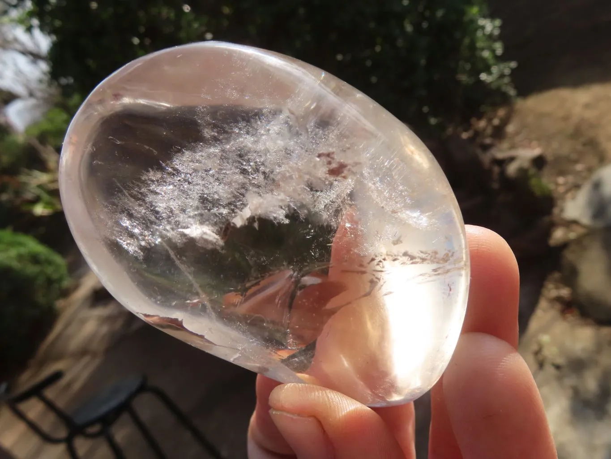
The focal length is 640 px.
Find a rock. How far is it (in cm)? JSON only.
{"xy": [519, 160], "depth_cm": 230.2}
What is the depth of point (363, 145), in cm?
80.5
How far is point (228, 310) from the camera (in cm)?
89.1
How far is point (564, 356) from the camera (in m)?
1.814
